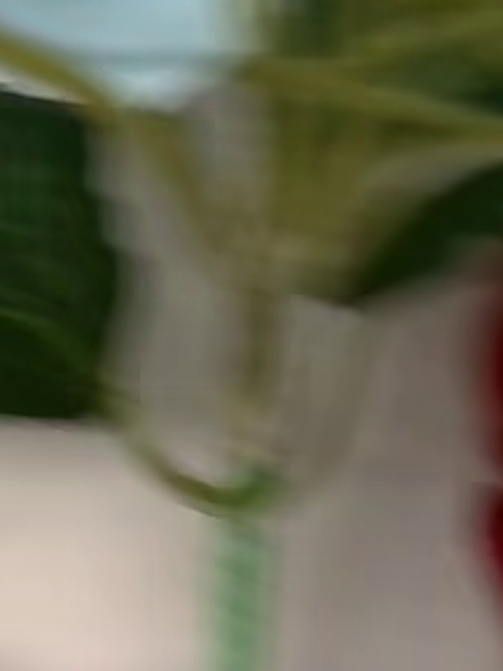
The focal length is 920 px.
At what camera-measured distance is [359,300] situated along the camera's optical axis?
0.118 m

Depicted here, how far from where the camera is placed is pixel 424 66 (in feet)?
0.353

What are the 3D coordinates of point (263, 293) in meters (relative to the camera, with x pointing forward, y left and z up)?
(0.118, -0.001, 0.005)

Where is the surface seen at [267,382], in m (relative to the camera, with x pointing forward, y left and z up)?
(0.123, -0.002, -0.006)

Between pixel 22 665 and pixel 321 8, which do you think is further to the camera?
pixel 22 665

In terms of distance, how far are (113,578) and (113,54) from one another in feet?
0.236

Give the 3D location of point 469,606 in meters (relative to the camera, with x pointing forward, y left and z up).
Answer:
(0.136, -0.031, -0.039)

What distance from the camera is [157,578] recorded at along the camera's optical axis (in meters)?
0.131

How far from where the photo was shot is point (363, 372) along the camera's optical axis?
0.405 ft

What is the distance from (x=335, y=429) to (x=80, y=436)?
0.034 meters

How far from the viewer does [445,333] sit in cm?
12.2

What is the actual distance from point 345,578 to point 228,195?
0.189 ft

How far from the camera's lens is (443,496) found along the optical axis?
13.0cm

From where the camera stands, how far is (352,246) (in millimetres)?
116

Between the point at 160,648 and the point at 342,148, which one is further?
the point at 160,648

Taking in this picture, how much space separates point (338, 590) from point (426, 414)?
0.095 feet

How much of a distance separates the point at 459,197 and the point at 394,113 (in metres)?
0.013

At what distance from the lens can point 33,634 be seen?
0.132 metres

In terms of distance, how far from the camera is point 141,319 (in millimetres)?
118

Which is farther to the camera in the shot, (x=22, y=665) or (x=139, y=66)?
(x=22, y=665)
